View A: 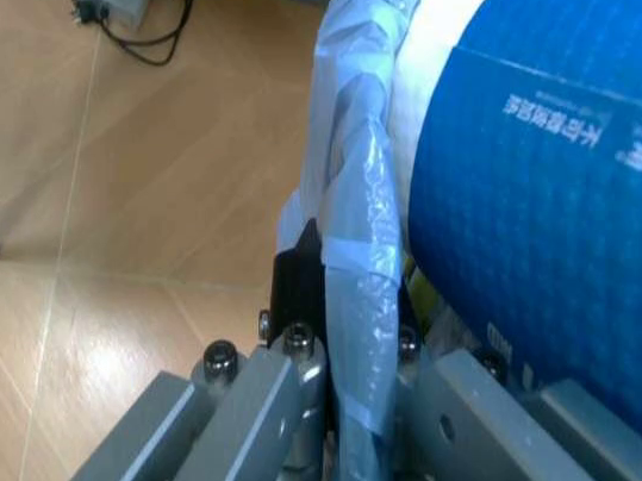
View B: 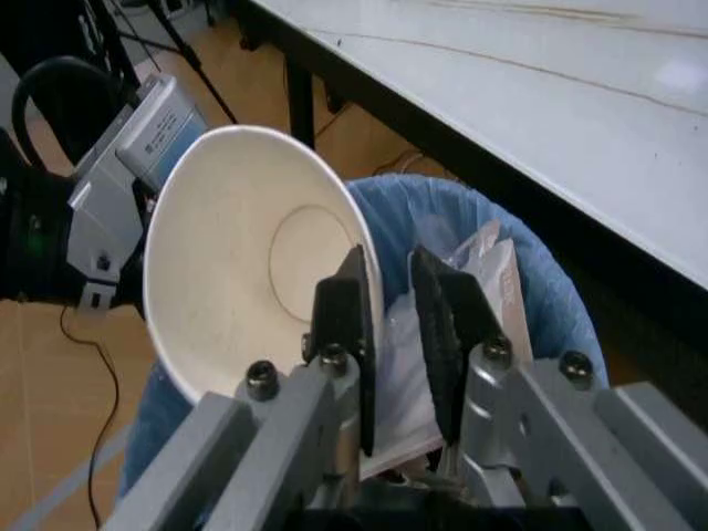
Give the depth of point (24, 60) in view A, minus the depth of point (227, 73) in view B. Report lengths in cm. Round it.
-137 cm

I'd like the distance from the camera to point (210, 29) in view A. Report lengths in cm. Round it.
97 cm

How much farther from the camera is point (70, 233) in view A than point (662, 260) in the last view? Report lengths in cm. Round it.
58 cm

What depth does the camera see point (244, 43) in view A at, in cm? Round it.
99 cm

